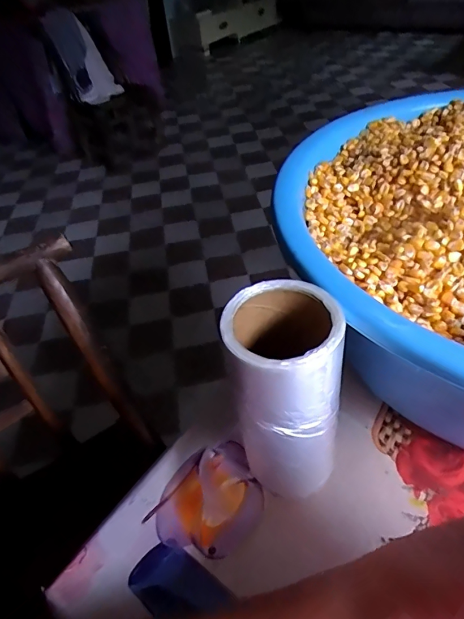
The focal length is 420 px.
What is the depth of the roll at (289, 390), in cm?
31.8
